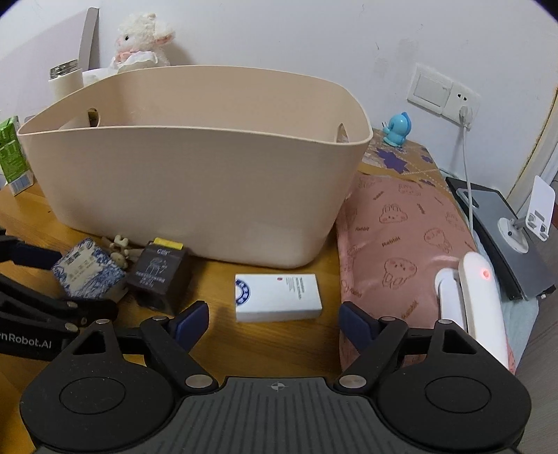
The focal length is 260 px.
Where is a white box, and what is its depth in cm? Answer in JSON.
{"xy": [264, 297], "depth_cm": 17.6}
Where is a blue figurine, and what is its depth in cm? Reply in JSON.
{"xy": [396, 131], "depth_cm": 41.9}
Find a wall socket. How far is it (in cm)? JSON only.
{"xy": [462, 95], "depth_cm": 38.2}
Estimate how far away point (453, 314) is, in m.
0.125
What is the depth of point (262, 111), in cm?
28.5
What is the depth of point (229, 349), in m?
0.161
